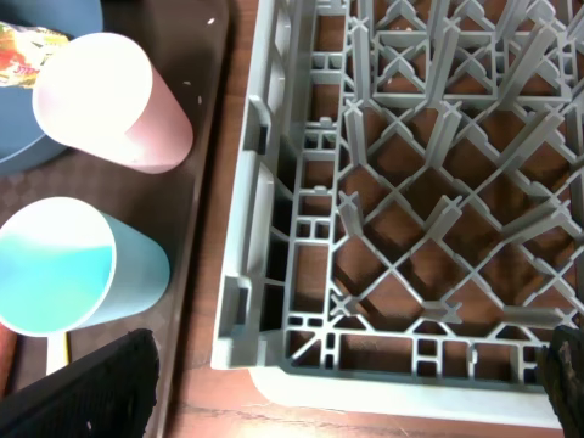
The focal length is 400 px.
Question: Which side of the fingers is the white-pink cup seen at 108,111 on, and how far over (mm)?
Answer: Approximately 157 millimeters to the left.

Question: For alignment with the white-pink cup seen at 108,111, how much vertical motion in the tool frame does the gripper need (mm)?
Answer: Nudge it 27 millimeters up.

